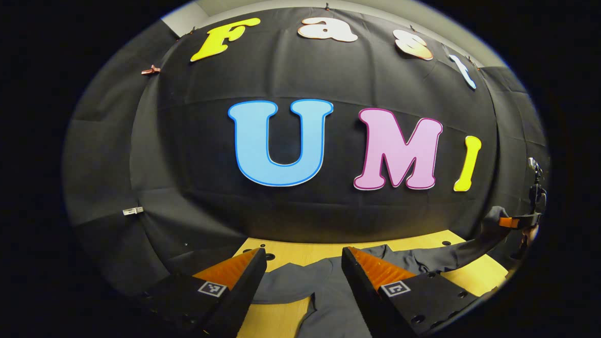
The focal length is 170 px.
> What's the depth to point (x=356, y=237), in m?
0.604 meters.
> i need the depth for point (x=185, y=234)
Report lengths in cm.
52.2 centimeters.
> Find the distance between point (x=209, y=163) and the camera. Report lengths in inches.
20.6 inches.
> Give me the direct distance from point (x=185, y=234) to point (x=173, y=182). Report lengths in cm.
26.0 centimeters.
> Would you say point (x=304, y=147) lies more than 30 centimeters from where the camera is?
Yes.
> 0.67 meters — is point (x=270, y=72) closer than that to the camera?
Yes.
